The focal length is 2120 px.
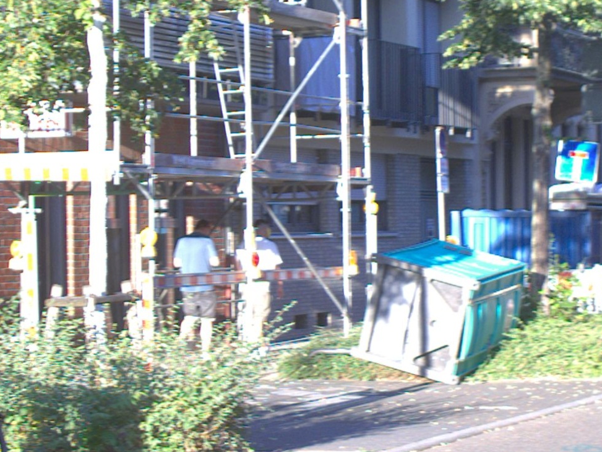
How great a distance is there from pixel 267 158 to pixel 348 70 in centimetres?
197

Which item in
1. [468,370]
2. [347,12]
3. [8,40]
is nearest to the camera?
[8,40]

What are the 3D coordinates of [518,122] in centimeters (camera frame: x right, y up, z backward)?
(407, 193, -3994)

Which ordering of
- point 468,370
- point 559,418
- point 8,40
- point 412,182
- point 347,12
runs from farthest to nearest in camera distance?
point 412,182 → point 347,12 → point 468,370 → point 559,418 → point 8,40

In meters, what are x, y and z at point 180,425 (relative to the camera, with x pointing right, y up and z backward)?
(-0.77, -1.26, -13.52)

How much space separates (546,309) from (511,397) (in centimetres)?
401

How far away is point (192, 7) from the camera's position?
47.6ft

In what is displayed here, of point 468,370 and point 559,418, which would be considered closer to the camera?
point 559,418

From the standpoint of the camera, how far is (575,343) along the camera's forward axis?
23656mm

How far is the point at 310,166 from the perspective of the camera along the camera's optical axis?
31974 mm

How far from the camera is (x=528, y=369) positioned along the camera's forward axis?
22.9 meters

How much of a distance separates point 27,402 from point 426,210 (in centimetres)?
2315

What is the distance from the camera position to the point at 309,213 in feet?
105

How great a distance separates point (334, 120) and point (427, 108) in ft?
10.0

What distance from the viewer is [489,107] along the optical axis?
37145 millimetres

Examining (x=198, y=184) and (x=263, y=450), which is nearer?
(x=263, y=450)

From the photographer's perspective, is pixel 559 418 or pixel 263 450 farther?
pixel 559 418

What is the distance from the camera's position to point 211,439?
13670mm

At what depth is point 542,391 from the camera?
2145cm

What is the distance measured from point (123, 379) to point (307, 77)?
55.0ft

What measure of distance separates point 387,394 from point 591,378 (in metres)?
2.71

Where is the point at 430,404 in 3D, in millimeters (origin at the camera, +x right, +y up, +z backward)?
(1217, -1661, -20028)

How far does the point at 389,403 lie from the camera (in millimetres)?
20088
